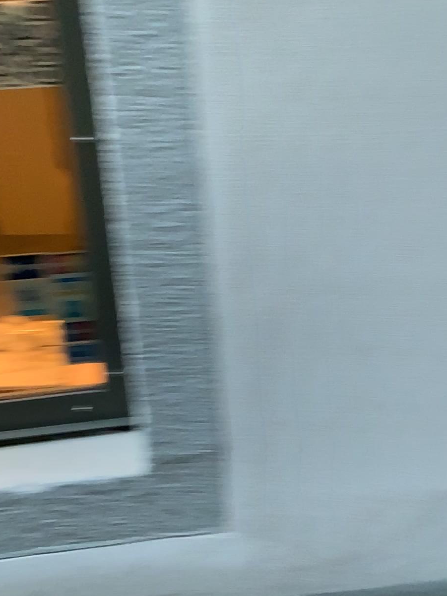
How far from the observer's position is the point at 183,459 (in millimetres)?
1521

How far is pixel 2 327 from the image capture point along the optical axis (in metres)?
1.99

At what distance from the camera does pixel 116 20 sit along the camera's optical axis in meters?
1.26

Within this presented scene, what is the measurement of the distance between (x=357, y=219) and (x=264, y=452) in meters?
0.48

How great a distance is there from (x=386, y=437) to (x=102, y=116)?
81cm

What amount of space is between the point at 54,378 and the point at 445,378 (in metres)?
0.80

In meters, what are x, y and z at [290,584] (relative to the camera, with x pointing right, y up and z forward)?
(0.14, -0.59, 1.63)

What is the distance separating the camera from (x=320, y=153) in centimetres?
134

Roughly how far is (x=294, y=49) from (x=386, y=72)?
162 millimetres

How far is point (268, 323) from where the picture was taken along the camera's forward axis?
1440 millimetres

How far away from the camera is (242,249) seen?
1.39 m

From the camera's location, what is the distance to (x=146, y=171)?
133cm

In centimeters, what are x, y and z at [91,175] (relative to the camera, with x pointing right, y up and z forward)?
(-25, 23, 149)

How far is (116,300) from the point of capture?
1.47 metres

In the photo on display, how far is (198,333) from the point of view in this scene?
4.73 ft

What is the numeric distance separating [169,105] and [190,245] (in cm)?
25

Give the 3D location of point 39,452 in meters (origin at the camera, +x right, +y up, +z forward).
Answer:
(-0.36, -0.30, 1.56)
